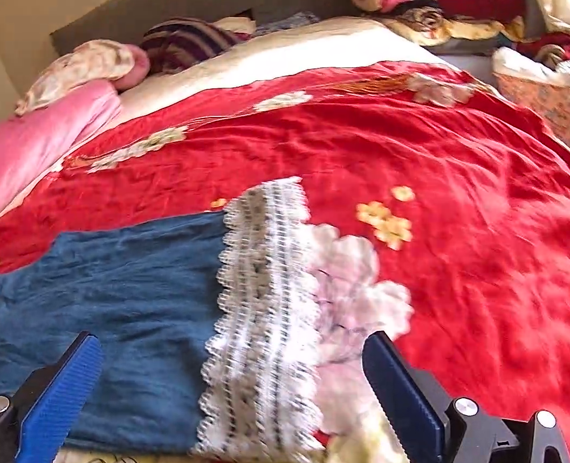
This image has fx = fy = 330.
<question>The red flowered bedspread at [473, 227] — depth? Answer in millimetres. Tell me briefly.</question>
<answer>Approximately 227 mm.</answer>
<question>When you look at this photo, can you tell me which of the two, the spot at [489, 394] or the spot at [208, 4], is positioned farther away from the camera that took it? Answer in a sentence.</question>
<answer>The spot at [208, 4] is farther.</answer>
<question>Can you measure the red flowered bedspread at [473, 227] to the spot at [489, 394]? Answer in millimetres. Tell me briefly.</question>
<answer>About 129 mm, straight-line.</answer>
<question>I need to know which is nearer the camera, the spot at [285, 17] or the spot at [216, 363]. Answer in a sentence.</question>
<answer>The spot at [216, 363] is closest.</answer>
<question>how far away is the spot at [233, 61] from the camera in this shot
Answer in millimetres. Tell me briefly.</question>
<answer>Looks like 1105 mm.</answer>
